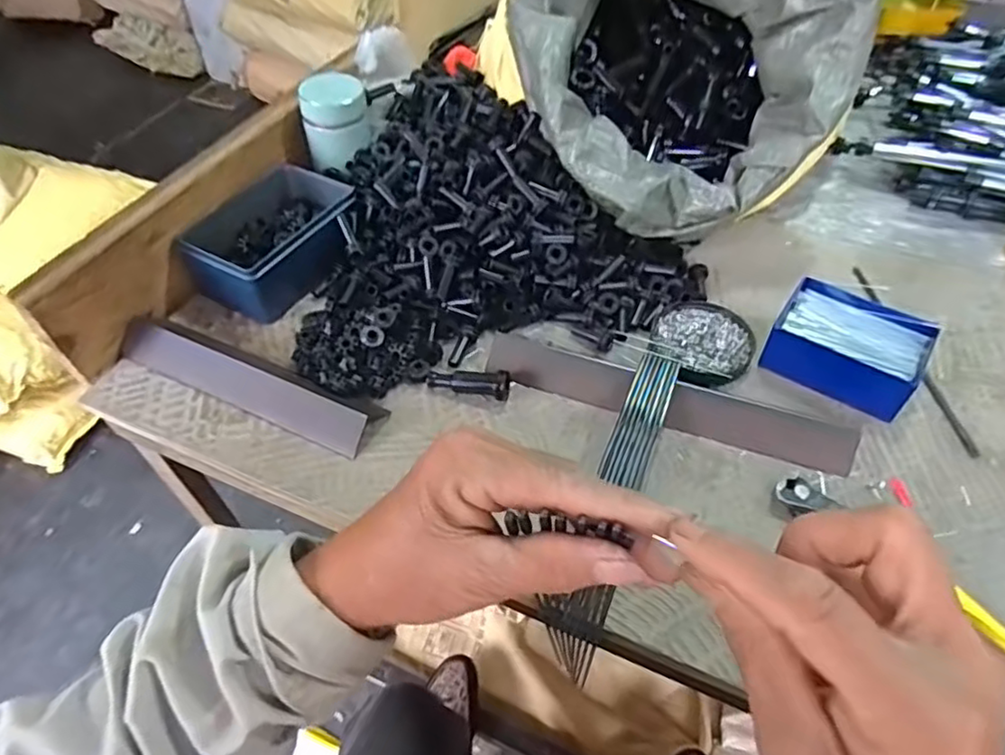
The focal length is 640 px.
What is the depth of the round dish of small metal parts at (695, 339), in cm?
53.9
